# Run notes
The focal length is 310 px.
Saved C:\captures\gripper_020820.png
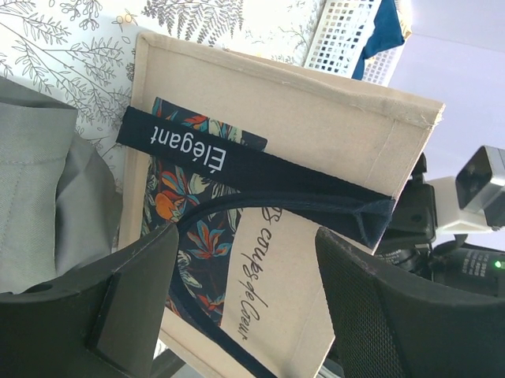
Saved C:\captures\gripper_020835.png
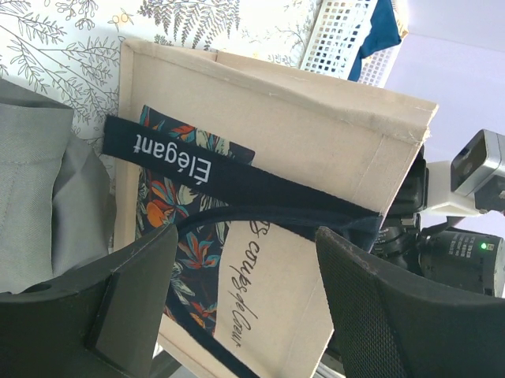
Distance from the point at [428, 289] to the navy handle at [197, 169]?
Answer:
Somewhere around 21.1 cm.
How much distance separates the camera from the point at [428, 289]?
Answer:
Looks like 7.0 cm.
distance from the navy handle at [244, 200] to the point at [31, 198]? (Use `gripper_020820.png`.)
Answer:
I'd say 15.8 cm.
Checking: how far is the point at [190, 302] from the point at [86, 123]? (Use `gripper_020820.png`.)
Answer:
That's roughly 19.7 cm.
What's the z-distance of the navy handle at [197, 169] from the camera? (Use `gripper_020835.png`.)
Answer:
26.0 cm.
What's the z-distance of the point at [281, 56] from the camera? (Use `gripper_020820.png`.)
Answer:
Roughly 50.4 cm from the viewpoint.
